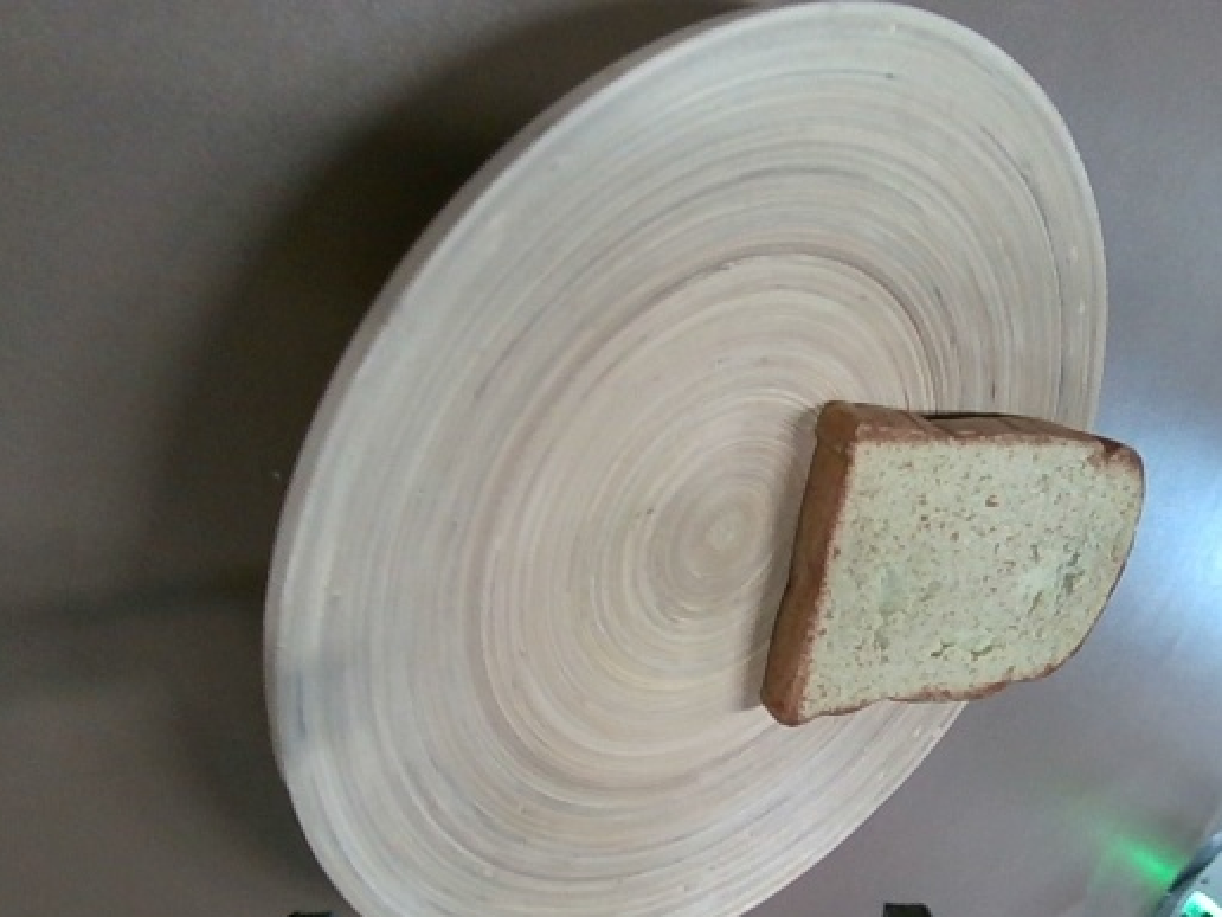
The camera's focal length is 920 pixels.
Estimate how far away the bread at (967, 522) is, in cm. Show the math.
Actual size ~ 11.2 cm
Edge pixels: (929, 703), (990, 416)
Size in the image = sqrt((990 - 929)**2 + (703 - 416)**2) = 293 px
Depth = focal length * actual size / size in the image = 920 * 11.2 / 293 = 35.2 cm
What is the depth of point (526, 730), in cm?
27.7
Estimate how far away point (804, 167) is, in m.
0.228
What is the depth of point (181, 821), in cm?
24.1
